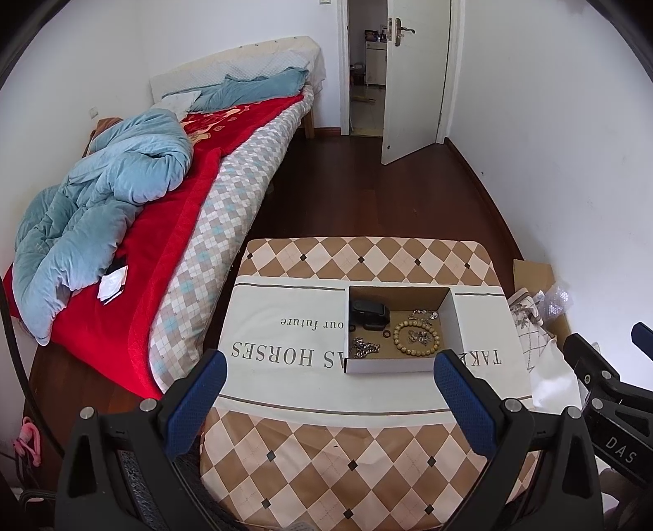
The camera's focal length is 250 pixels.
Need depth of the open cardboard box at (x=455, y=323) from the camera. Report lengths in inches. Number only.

14.0

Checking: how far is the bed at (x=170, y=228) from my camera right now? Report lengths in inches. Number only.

21.7

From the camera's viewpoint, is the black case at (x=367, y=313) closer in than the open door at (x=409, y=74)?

Yes

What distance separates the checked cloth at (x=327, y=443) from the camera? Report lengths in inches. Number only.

12.0

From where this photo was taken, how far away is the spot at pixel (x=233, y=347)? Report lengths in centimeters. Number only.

40.9

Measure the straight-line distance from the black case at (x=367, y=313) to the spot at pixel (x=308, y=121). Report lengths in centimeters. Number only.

201.6

